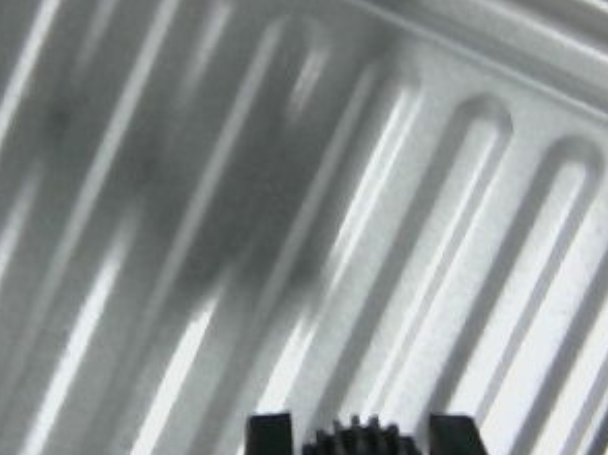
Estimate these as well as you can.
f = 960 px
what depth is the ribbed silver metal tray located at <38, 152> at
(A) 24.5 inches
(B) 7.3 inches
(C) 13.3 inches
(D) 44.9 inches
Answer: (B) 7.3 inches
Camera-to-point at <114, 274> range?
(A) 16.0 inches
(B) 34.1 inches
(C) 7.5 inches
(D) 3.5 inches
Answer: (C) 7.5 inches
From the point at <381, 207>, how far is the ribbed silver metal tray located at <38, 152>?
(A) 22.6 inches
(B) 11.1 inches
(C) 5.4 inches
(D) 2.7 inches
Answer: (D) 2.7 inches
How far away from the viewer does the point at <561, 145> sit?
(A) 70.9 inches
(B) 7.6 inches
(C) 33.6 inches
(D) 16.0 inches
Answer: (B) 7.6 inches
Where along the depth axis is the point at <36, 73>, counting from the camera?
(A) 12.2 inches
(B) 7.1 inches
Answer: (B) 7.1 inches
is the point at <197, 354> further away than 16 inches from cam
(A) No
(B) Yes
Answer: (A) No
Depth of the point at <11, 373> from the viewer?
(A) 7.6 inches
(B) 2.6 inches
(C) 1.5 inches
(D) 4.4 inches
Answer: (A) 7.6 inches
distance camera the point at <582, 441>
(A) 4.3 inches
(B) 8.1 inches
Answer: (B) 8.1 inches
